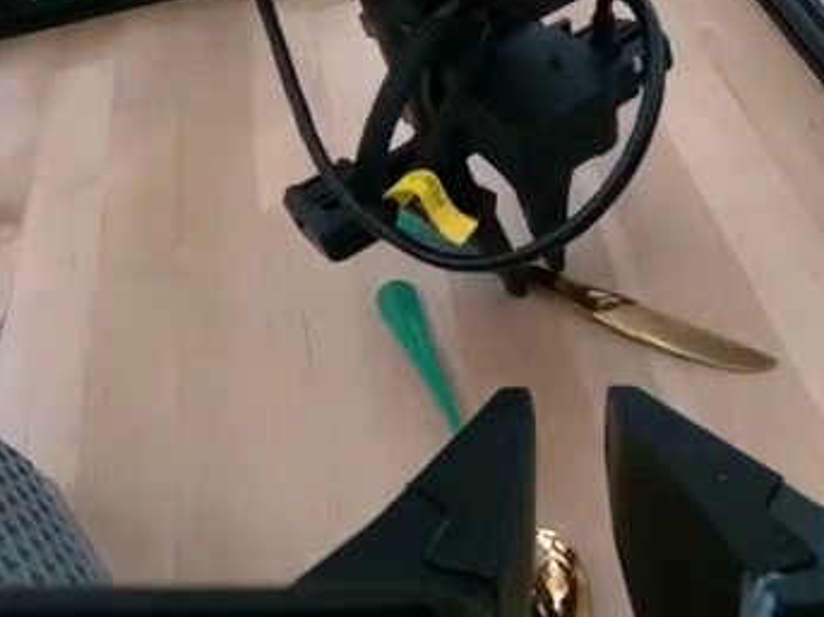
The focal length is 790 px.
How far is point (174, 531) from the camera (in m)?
0.338
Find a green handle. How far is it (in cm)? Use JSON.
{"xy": [397, 301], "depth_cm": 39.3}
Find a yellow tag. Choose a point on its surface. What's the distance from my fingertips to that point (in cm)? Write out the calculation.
Where the fingertips would meet: pixel (569, 430), depth ≈ 10.9 cm
Yellow tag: pixel (419, 188), depth ≈ 31.2 cm
Forward = object depth - fingertip depth = 31.2 - 10.9 = 20.3 cm
Right of the fingertips ≈ -4.0 cm
Down from the fingertips ≈ -6.2 cm
Distance = sqrt(forward^2 + right^2 + down^2) = sqrt(20.3^2 + (-4.0)^2 + (-6.2)^2) = 21.6 cm
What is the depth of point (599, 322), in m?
0.378
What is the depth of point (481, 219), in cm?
34.2
